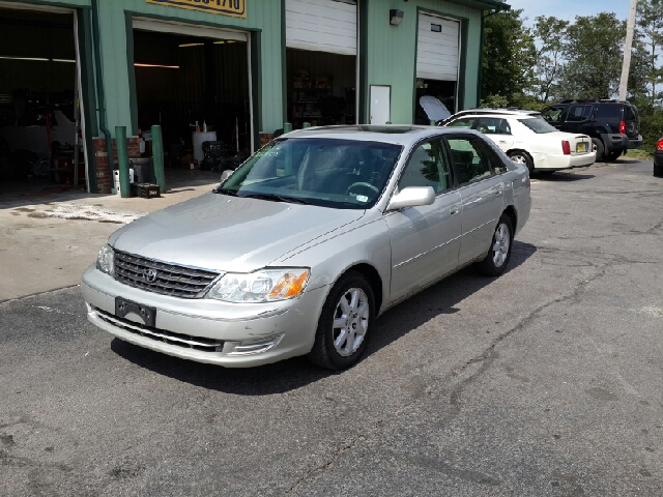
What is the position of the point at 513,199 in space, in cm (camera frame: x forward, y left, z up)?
(675, -190, 51)

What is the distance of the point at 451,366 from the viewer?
4.52 metres

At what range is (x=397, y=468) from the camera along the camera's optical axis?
3246 millimetres

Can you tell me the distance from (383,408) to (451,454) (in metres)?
0.59

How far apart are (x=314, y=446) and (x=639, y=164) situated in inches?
762

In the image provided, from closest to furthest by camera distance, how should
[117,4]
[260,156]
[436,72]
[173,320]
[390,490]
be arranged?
1. [390,490]
2. [173,320]
3. [260,156]
4. [117,4]
5. [436,72]

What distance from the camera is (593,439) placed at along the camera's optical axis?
354cm

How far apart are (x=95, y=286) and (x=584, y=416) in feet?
10.4

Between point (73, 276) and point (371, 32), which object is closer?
point (73, 276)

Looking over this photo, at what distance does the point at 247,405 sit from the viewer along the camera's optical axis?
3.91 metres

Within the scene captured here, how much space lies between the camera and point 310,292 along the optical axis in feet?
12.9

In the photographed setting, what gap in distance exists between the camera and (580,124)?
19.3 m

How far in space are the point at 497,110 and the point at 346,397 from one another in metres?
13.5

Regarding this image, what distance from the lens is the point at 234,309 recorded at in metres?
3.76

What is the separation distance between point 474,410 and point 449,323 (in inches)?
61.8

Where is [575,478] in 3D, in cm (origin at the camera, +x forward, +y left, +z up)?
(317, -120, -113)

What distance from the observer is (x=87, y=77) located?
1088 cm

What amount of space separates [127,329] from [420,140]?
2795 mm

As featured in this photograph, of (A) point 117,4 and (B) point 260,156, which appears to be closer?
(B) point 260,156

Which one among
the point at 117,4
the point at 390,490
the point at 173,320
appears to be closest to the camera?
the point at 390,490

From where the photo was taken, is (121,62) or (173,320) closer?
(173,320)

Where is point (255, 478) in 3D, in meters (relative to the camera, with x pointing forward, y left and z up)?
(3.15, 0.37, -1.12)

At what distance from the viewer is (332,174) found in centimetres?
509
